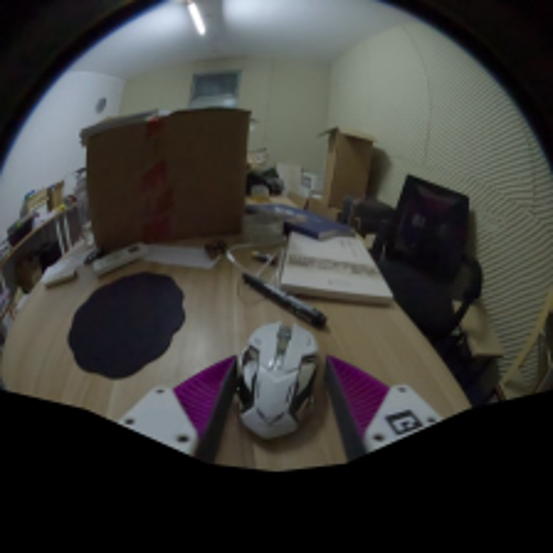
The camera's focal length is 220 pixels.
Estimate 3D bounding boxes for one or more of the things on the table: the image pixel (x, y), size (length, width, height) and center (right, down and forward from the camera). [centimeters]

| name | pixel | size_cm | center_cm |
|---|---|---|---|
| white computer mouse | [277, 366] | [10.0, 6.5, 3.7] | [0.0, 9.0, 16.8] |

